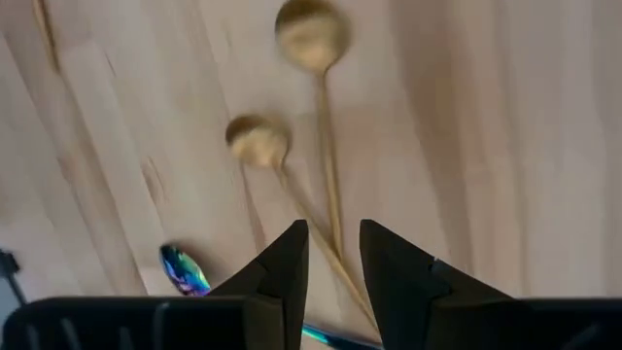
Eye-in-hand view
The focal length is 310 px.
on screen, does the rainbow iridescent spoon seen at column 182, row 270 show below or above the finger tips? Below
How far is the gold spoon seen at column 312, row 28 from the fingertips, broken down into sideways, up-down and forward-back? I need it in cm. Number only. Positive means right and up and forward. -0.9, 7.1, 8.5
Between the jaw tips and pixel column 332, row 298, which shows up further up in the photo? The jaw tips
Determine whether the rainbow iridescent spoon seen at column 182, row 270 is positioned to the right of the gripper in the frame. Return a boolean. False
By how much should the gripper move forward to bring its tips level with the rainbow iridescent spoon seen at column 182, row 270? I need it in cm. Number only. 11.3
